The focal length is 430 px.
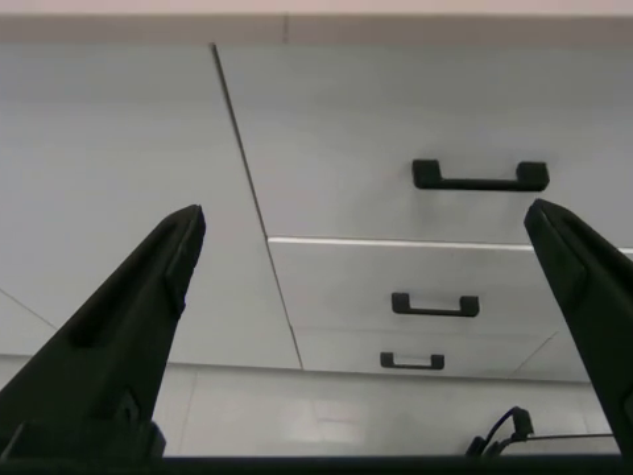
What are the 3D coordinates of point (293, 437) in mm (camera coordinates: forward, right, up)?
(785, -42, -366)

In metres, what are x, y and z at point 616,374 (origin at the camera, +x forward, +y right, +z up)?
(0.089, 0.065, -0.029)

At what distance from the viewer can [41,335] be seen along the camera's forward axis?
73.2 cm

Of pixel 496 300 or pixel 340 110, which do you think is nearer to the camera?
pixel 340 110

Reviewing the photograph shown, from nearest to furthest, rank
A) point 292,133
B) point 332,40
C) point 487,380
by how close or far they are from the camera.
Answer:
point 332,40
point 292,133
point 487,380

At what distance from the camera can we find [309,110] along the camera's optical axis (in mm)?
299

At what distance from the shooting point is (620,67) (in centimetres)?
24.9

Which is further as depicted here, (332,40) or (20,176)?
(20,176)

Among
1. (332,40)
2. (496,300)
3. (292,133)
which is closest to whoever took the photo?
(332,40)

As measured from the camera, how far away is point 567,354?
24.54 inches

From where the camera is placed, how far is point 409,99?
283 millimetres

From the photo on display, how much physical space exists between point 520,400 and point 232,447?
1.792ft

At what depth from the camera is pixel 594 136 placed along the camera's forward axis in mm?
296

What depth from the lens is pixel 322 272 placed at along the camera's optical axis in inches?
19.02

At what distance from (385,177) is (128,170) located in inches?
8.45

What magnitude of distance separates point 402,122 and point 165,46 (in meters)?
0.16

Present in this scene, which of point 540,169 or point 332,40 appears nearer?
point 332,40

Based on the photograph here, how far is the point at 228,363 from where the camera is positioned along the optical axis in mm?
773

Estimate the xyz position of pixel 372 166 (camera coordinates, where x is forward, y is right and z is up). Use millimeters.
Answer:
(343, 45, 56)

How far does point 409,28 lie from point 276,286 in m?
0.35

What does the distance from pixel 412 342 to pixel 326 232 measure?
11.43 inches

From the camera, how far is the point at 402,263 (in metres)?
0.45

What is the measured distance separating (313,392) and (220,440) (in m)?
0.19
